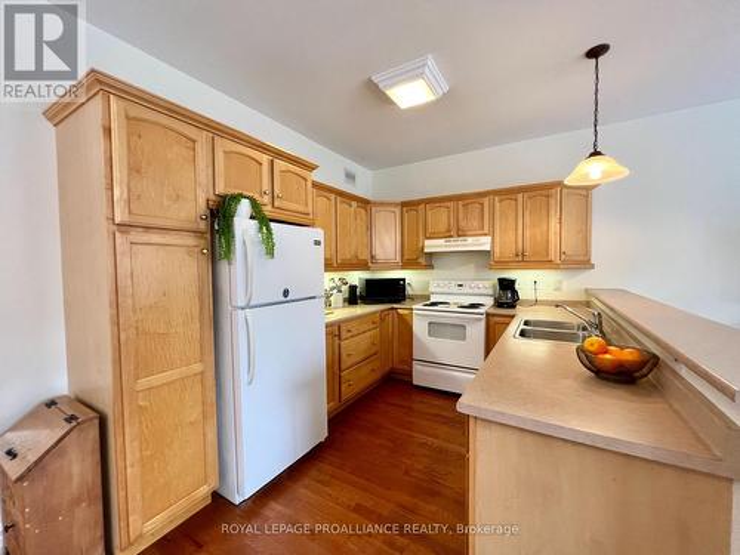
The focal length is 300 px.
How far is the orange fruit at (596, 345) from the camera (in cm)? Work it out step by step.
Endpoints: (582, 345), (608, 345)
Physical size ≈ 10.4 cm
Size in pixels = 608 − 582 = 26 px
Distance from the camera = focal length × physical size ÷ size in pixels = 300 × 10.4 ÷ 26 = 120.0 cm
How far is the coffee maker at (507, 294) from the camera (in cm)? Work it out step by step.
Endpoints: (507, 277), (507, 308)
Physical size ≈ 33.8 cm
Size in pixels = 308 − 277 = 31 px
Distance from the camera = focal length × physical size ÷ size in pixels = 300 × 33.8 ÷ 31 = 327.1 cm
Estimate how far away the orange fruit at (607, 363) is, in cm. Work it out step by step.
Endpoints: (594, 360), (617, 360)
Physical size ≈ 8.9 cm
Size in pixels = 617 − 594 = 23 px
Distance from the camera = focal length × physical size ÷ size in pixels = 300 × 8.9 ÷ 23 = 116.1 cm
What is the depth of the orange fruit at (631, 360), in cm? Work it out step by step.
Endpoints: (619, 358), (644, 358)
Physical size ≈ 9.3 cm
Size in pixels = 644 − 619 = 25 px
Distance from the camera = focal length × physical size ÷ size in pixels = 300 × 9.3 ÷ 25 = 111.6 cm
